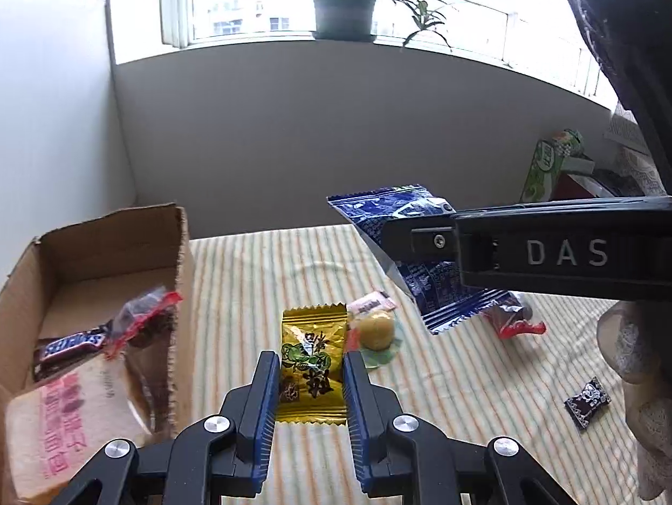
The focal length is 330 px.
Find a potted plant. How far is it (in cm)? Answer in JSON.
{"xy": [344, 8], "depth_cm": 50.8}
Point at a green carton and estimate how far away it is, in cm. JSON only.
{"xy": [546, 165], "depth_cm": 74.4}
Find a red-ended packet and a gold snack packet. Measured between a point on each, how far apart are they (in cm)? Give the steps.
Red-ended packet: at (516, 321), depth ≈ 22.2 cm
Gold snack packet: at (313, 364), depth ≈ 10.6 cm
Difference in the image plane ≈ 16.1 cm
Depth difference = 22.2 - 10.6 = 11.6 cm
Straight-line distance = √(difference in the image plane² + depth difference²) = √(16.1² + 11.6²) = 19.8 cm
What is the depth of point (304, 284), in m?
0.28
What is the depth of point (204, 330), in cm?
23.9
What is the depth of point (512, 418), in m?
0.18
